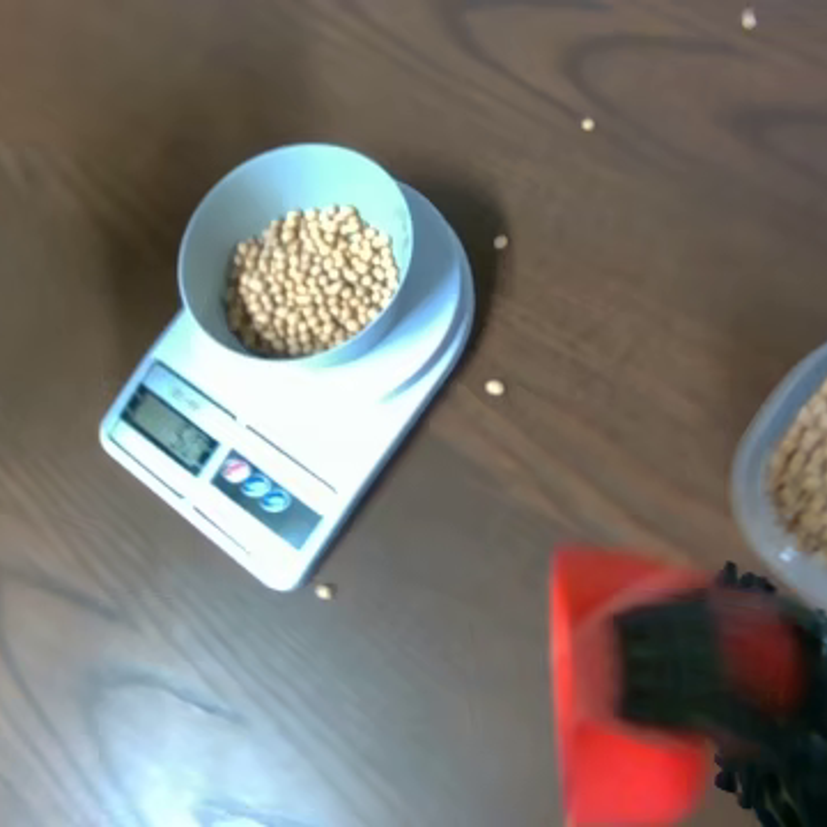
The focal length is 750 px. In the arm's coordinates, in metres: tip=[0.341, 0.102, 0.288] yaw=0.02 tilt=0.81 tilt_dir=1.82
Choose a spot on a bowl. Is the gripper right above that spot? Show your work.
Bowl: at (272, 178)
Going straight down, the gripper lands at: (455, 688)
Gap right in the picture ≈ -0.075 m
Gap up in the picture ≈ 0.252 m
Picture right, in the arm's axes = (cos(yaw), sin(yaw)) = (cos(0.02), sin(0.02)) = (1.000, 0.020)
Picture up, in the arm's axes = (-sin(yaw), cos(yaw)) = (-0.020, 1.000)
Move = gap right · picture right + gap up · picture up = -0.075 · (1.000, 0.020) + 0.252 · (-0.020, 1.000) = (-0.080, 0.251) m
Target = tip + move = (0.341, 0.102) + (-0.080, 0.251) = (0.261, 0.353) m
Distance to move = √((-0.080)² + 0.251²) = 0.263 m
Lined up (within 0.02 m)? 0.263 ≥ 0.02, so no
